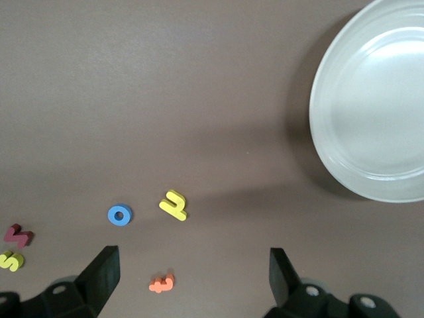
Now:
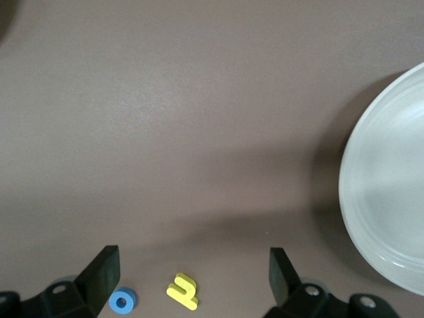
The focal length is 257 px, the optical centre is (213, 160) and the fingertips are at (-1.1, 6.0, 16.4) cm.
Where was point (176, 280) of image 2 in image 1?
[168, 195]
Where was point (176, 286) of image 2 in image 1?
[167, 200]
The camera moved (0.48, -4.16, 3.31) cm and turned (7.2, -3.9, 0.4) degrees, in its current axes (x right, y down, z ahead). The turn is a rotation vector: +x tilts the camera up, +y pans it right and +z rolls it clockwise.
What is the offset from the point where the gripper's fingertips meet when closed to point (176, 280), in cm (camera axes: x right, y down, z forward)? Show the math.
Same point in image 1: (168, 195)
Lens distortion: small
Corrected for the turn = (168, 195) rotated by (-7.2, 3.9, -0.4) degrees = (185, 228)
Shift in y = 228 − 280 = -52 px
Pixels from centre = 228 − 160 = 68 px
Depth = (focal length × move down − pixels from centre × move ahead) ÷ shift = (257 × (-4.16) − 68 × 3.31) ÷ (-52) = (-1069.12 − 225.08) ÷ (-52) = -1294.2 ÷ (-52) = 24.9 cm
Right of the camera = (x − centre x) × depth ÷ focal length = (176 − 213) × 24.9 ÷ 257 = -3.6 cm
Down from the camera = (y − centre y) × depth ÷ focal length = (280 − 160) × 24.9 ÷ 257 = 11.6 cm
Offset = (right, down, depth) − fingertips = (-3.6, 11.6, 24.9) − (-1.1, 6.0, 16.4) = (-2.5, 5.6, 8.5) cm
If I closed now, would that point be between the fingertips? no
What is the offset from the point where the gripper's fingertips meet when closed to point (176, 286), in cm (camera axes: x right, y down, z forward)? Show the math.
Same point in image 1: (167, 200)
Lens distortion: small
Corrected for the turn = (167, 200) rotated by (-7.2, 3.9, -0.4) degrees = (184, 234)
Shift in y = 234 − 286 = -52 px
Pixels from centre = 234 − 160 = 74 px
Depth = (focal length × move down − pixels from centre × move ahead) ÷ shift = (257 × (-4.16) − 74 × 3.31) ÷ (-52) = (-1069.12 − 244.94) ÷ (-52) = -1314.06 ÷ (-52) = 25.3 cm
Right of the camera ≈ -3.7 cm
Down from the camera ≈ 12.6 cm
Offset = (right, down, depth) − fingertips = (-3.7, 12.6, 25.3) − (-1.1, 6.0, 16.4) = (-2.6, 6.6, 8.9) cm
If I closed now, would that point be between the fingertips? no
